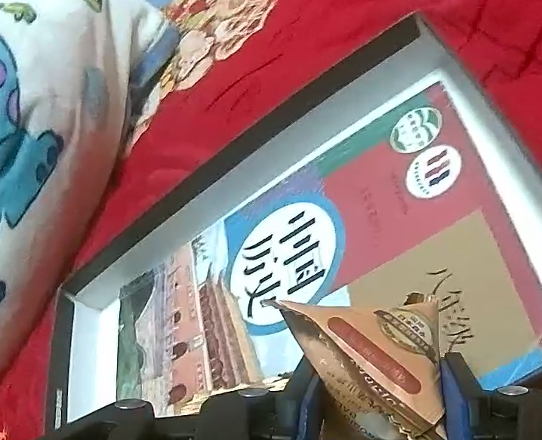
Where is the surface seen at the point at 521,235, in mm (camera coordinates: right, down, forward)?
(101, 6, 212)

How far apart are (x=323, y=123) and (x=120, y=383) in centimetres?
21.0

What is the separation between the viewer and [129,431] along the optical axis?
0.084m

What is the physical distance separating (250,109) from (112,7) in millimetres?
286

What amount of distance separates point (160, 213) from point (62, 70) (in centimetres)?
22.0

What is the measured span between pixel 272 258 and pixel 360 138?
0.271 ft

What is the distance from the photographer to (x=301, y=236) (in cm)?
30.4

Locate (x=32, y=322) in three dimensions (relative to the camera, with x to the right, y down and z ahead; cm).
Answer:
(-23.3, 9.5, 50.2)

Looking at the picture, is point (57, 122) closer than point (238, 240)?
No

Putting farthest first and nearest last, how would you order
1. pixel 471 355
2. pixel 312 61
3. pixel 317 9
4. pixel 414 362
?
1. pixel 317 9
2. pixel 312 61
3. pixel 471 355
4. pixel 414 362

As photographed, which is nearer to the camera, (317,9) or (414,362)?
(414,362)

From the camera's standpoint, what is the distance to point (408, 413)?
114 mm

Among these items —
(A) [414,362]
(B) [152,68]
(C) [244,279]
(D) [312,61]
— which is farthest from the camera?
(B) [152,68]

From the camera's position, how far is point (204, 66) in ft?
1.773

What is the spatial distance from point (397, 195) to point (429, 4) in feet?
0.471

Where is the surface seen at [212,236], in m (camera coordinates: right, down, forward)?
(-0.037, 0.010, 0.358)

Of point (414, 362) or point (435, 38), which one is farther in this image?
point (435, 38)

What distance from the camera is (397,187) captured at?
0.275 m

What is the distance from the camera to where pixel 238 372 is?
0.934 ft

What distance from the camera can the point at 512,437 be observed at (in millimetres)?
83

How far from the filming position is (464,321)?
0.210 meters

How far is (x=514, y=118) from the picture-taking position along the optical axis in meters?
0.247

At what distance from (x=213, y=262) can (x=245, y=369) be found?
8.4cm
